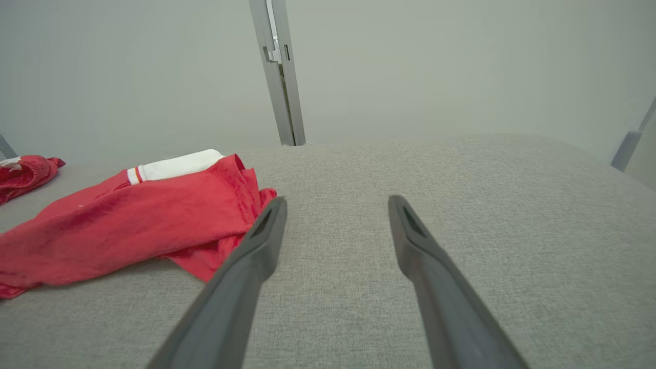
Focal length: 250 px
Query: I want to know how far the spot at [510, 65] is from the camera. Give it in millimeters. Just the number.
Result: 605
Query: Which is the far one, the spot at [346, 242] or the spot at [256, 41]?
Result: spot at [256, 41]
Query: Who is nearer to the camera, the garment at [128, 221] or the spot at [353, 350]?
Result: spot at [353, 350]
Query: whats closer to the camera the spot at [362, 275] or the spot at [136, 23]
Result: spot at [362, 275]
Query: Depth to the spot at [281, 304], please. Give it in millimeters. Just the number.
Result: 189
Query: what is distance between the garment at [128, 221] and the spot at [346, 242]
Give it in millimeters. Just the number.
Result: 191
